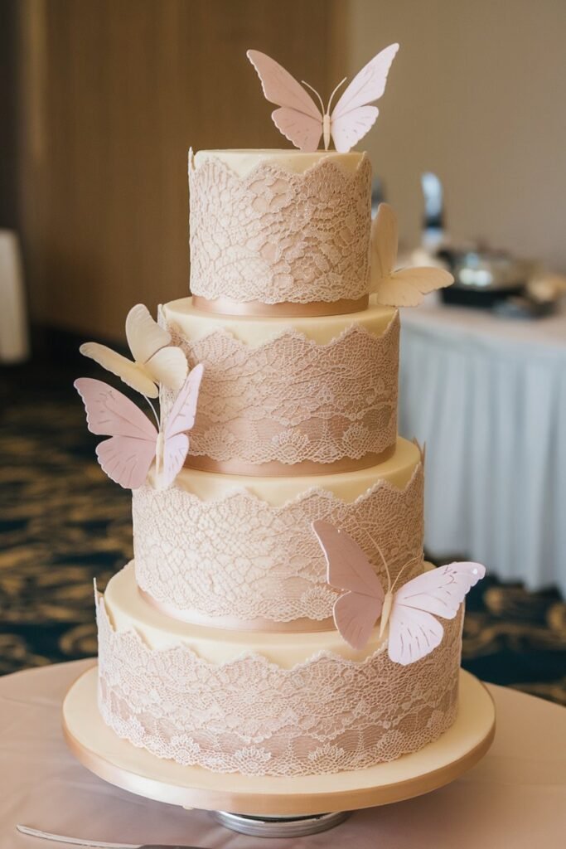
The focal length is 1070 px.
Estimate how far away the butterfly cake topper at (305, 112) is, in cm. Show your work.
Endpoints: (245, 54), (396, 54)
True span ≈ 18.4 cm
Apparent span = 396 − 245 = 151 px
Depth = focal length × true span / apparent span = 1070 × 18.4 / 151 = 130.4 cm
